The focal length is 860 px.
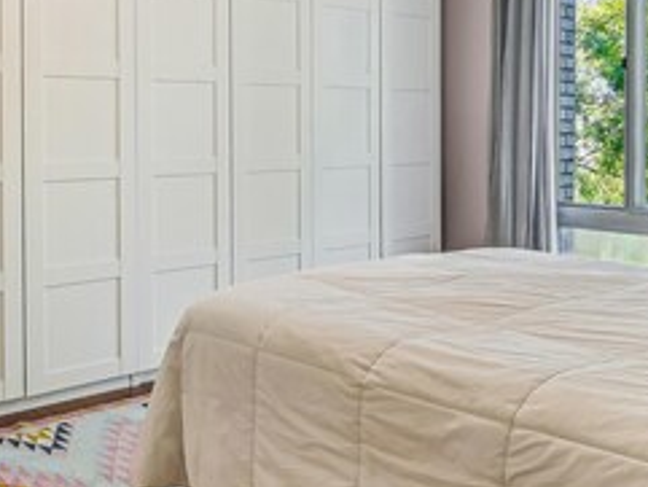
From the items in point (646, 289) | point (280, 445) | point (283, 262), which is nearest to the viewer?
point (280, 445)

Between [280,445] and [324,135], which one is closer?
[280,445]

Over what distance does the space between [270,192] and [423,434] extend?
9.58 feet

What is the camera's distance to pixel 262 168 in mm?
4395

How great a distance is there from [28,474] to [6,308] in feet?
2.61

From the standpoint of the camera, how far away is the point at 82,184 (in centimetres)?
380

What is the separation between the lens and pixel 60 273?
12.4ft

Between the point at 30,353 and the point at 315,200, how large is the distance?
1.63m

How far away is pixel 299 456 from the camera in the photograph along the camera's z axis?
6.25ft

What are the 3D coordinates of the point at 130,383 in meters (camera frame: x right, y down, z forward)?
(-0.89, 0.62, 4.12)

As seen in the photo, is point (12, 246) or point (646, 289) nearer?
point (646, 289)

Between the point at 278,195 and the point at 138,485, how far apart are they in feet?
7.51

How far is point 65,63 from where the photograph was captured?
3.67 metres

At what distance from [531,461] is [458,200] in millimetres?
3994

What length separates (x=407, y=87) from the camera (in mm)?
4998

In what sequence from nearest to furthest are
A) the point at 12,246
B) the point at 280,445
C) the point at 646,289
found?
1. the point at 280,445
2. the point at 646,289
3. the point at 12,246

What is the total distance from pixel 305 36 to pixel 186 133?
0.86 m

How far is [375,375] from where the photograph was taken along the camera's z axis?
1.75 m

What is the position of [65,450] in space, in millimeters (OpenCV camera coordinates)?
(-948, 743, 3355)

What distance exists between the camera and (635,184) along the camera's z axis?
4.49m

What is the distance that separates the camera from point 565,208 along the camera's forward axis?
4.86 meters

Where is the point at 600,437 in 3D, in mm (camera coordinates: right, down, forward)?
(436, 297, 1379)

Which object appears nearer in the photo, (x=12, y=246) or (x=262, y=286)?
(x=262, y=286)
